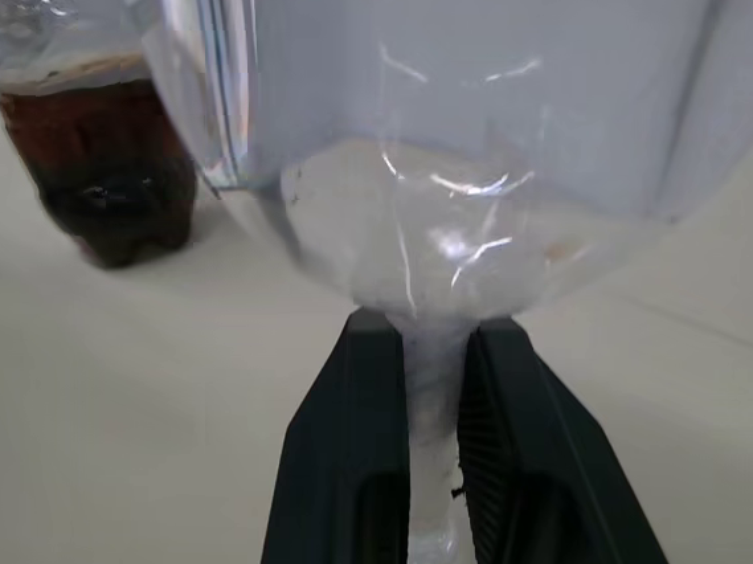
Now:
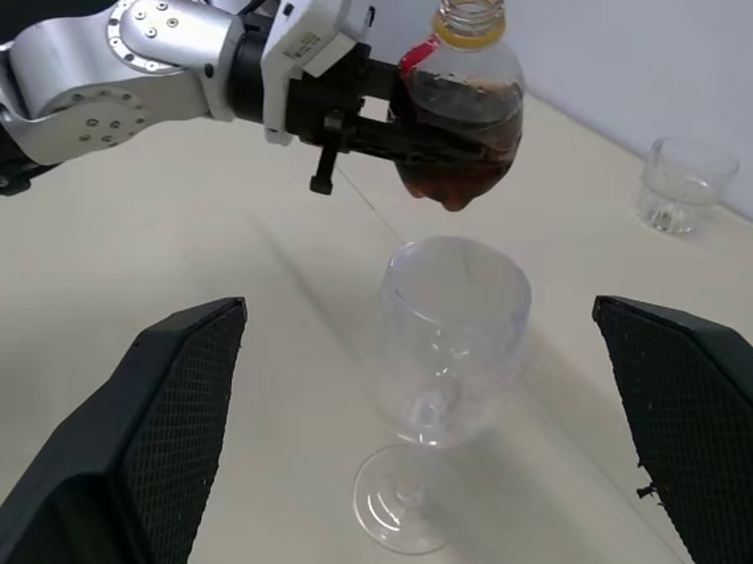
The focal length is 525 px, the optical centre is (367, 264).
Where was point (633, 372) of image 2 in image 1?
on the gripper
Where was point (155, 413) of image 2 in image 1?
on the gripper
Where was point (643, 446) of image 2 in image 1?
on the gripper
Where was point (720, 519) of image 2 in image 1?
on the gripper
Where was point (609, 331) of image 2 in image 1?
on the gripper
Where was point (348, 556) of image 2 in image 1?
out of view
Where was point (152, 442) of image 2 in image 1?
on the gripper
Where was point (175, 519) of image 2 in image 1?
on the gripper
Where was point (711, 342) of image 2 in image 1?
on the gripper
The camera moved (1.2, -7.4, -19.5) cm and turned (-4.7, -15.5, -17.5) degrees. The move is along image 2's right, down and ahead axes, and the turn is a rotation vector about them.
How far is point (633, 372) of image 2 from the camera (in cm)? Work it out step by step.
Same point in image 1: it moves with the camera, so can't triangulate
Depth ≈ 9.0 cm
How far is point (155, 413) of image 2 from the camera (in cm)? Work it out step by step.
Same point in image 1: it moves with the camera, so can't triangulate
Depth ≈ 6.4 cm
